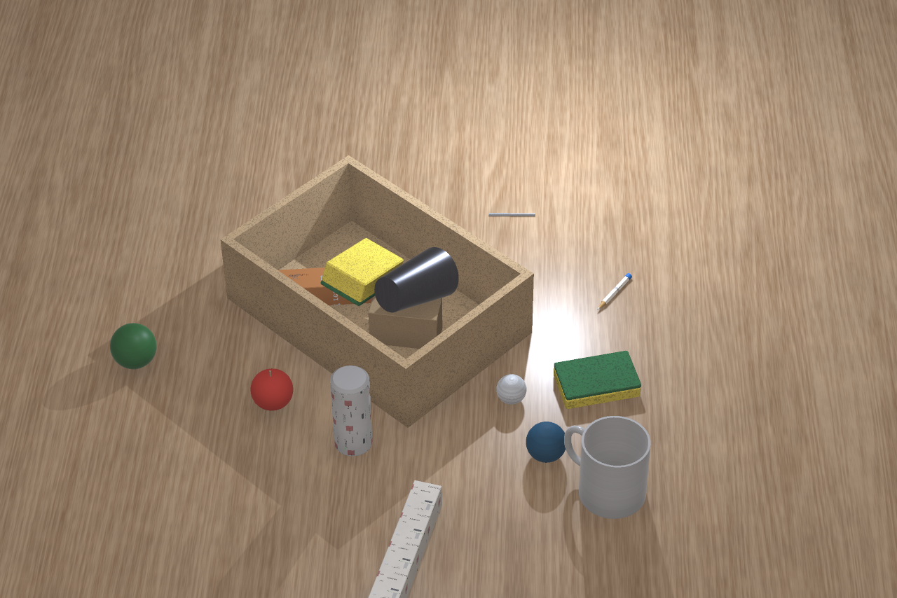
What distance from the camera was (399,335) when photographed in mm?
3011

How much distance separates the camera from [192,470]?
286.4 centimetres

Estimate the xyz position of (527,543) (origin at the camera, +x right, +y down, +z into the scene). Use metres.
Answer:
(0.105, 0.326, 2.768)

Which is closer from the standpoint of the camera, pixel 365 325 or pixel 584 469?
pixel 584 469

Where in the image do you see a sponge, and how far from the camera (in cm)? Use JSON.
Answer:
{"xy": [597, 379], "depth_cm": 294.6}

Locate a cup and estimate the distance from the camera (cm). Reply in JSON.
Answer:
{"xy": [418, 281], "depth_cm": 294.9}

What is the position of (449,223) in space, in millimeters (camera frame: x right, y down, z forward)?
(2, -111, 3045)

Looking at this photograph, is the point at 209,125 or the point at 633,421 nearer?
the point at 633,421

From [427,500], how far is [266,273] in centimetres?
43.7

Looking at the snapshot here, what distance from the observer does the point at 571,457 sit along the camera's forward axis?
283.5 cm

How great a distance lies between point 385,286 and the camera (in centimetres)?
294.4

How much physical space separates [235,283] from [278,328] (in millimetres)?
95

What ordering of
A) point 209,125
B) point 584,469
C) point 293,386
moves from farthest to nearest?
1. point 209,125
2. point 293,386
3. point 584,469

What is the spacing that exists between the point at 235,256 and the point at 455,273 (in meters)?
0.323

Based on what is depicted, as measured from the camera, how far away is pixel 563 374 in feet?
9.691

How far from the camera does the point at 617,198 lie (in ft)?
10.700

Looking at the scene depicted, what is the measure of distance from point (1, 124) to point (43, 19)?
0.942 feet

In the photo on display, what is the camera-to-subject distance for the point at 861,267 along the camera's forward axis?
10.315 ft

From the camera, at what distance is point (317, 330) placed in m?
2.957
